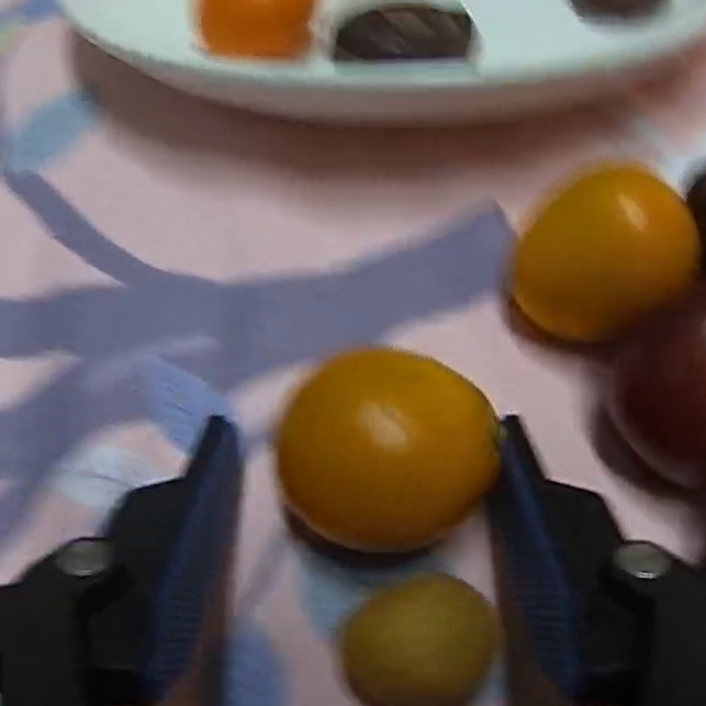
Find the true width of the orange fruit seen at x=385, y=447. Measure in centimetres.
Close to 3.6 cm.

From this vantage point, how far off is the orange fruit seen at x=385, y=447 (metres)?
Estimated at 0.100 m.

